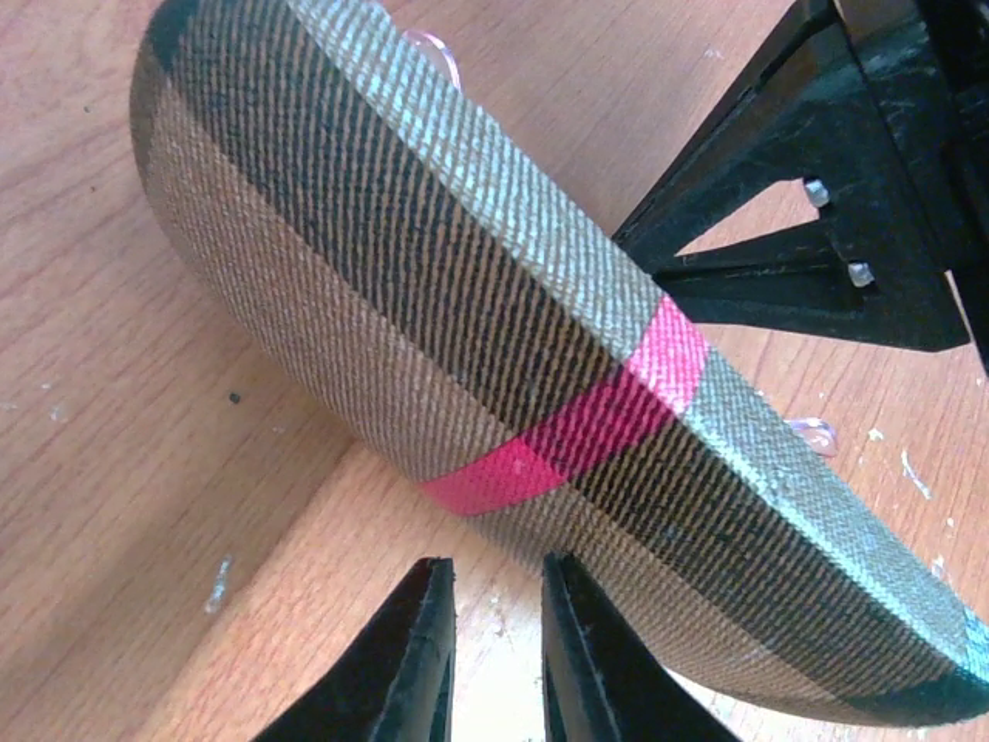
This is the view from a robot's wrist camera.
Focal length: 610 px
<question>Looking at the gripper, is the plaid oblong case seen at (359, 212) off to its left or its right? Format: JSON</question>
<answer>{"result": "left"}</answer>
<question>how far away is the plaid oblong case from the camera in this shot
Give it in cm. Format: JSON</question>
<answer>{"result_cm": 6}</answer>
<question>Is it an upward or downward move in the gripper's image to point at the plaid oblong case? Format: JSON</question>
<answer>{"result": "up"}</answer>
